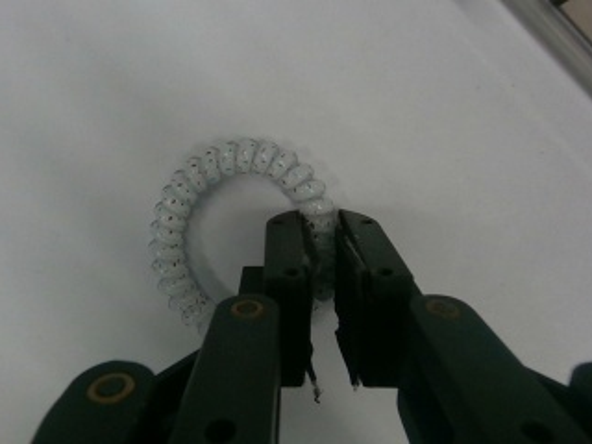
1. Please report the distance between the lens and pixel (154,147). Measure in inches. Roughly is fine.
Roughly 4 inches
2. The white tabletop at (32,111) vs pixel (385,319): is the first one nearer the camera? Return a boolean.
False
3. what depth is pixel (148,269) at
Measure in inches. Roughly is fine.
Roughly 4 inches
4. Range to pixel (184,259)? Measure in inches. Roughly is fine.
Roughly 4 inches
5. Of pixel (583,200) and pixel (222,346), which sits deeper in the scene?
Pixel (583,200)
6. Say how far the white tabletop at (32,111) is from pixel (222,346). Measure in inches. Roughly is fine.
Roughly 3 inches
